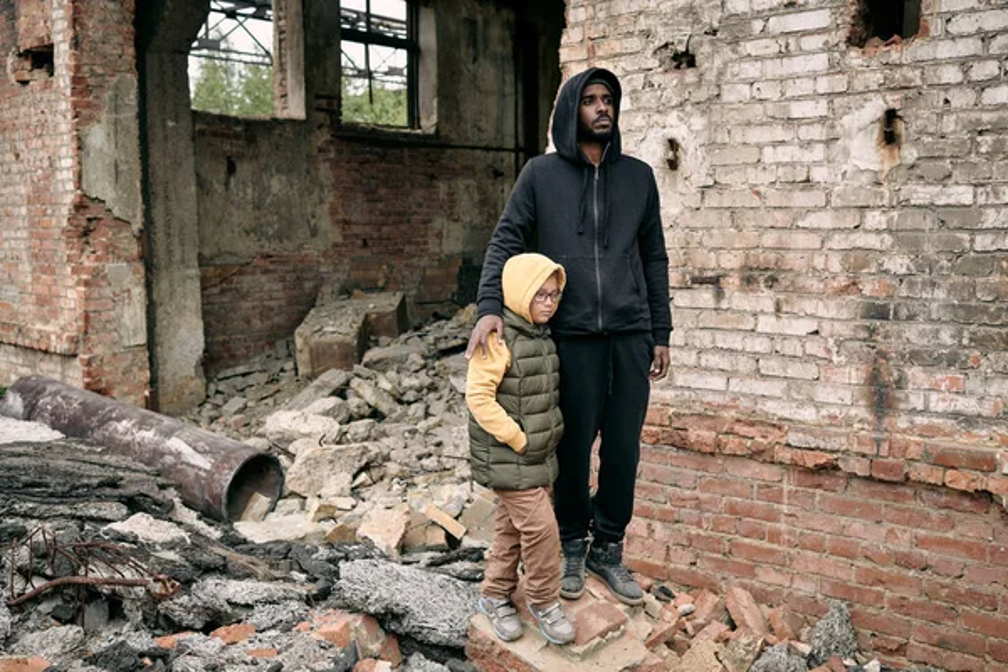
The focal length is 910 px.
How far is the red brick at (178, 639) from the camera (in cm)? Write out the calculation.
Edge pixels: (154, 642), (198, 633)
Real size ≈ 18.2 cm
Size in the image = √((198 - 154)² + (642 - 633)²) = 45 px
Depth = focal length × real size / size in the image = 910 × 18.2 / 45 = 368.0 cm
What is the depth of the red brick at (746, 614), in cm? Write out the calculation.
Edge pixels: (730, 585), (762, 636)
Real size ≈ 29.9 cm
Size in the image = √((762 - 730)² + (636 - 585)²) = 60 px
Depth = focal length × real size / size in the image = 910 × 29.9 / 60 = 453.5 cm
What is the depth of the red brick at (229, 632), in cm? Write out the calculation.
Edge pixels: (210, 636), (255, 627)
Real size ≈ 18.9 cm
Size in the image = √((255 - 210)² + (636 - 627)²) = 46 px
Depth = focal length × real size / size in the image = 910 × 18.9 / 46 = 373.9 cm
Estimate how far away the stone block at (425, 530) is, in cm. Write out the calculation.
Edge pixels: (401, 544), (448, 544)
Real size ≈ 27.3 cm
Size in the image = 448 - 401 = 47 px
Depth = focal length × real size / size in the image = 910 × 27.3 / 47 = 528.6 cm
